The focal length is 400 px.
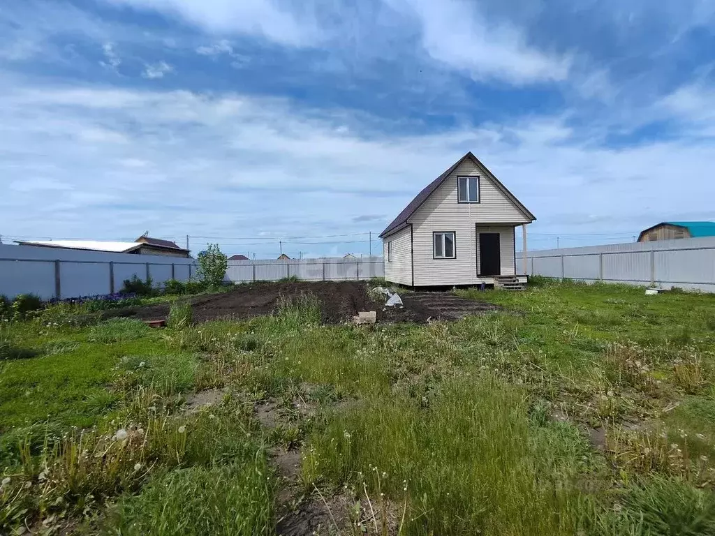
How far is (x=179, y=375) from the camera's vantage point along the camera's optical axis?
5.13 m

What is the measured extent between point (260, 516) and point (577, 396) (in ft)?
12.0

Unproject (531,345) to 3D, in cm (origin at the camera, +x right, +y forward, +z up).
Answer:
(299, 686, -132)

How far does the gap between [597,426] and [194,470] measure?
3515 millimetres

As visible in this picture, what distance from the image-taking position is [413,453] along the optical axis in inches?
116

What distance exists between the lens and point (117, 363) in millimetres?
5758

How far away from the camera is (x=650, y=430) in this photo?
11.3 feet

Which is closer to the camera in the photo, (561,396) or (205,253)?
(561,396)

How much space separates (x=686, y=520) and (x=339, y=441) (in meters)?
2.13

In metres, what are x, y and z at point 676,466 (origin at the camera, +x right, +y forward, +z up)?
(2.14, 2.69, -1.33)

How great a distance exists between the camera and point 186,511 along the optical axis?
90.0 inches

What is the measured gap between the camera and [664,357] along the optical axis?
602 centimetres

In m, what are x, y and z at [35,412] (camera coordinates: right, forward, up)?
(-3.22, 4.01, -1.45)

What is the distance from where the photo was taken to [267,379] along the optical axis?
4.85m

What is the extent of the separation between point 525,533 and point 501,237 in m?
19.5

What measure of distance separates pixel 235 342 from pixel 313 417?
142 inches

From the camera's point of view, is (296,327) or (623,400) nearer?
(623,400)

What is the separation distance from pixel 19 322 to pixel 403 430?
37.3 ft

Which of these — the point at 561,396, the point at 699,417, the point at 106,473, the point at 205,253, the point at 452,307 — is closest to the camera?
the point at 106,473

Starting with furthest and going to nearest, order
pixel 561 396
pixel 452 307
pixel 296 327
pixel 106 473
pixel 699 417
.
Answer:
pixel 452 307 → pixel 296 327 → pixel 561 396 → pixel 699 417 → pixel 106 473

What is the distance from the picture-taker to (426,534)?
2.17 metres

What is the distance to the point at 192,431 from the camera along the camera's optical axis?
3246 millimetres

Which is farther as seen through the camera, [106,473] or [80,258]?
[80,258]
